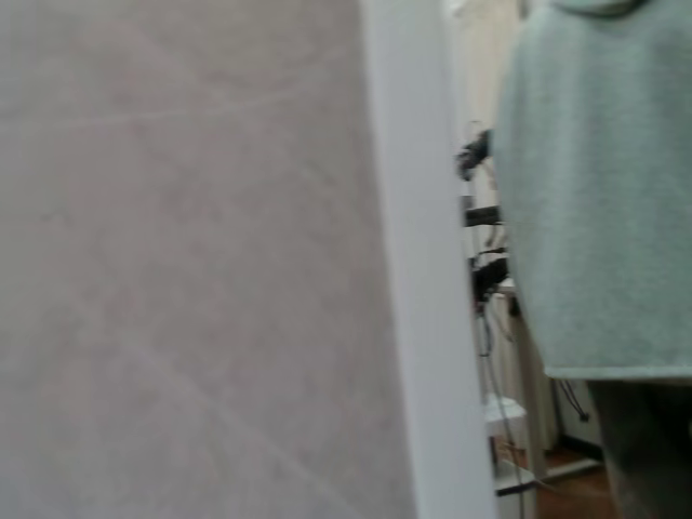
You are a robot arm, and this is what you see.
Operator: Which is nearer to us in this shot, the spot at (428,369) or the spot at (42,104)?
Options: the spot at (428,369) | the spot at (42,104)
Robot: the spot at (42,104)
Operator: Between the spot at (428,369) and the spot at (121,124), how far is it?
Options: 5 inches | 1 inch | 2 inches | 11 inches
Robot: 11 inches
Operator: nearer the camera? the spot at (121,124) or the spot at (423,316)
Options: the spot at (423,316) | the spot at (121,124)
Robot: the spot at (121,124)
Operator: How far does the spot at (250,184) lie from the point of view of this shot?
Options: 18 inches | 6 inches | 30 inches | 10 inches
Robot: 18 inches
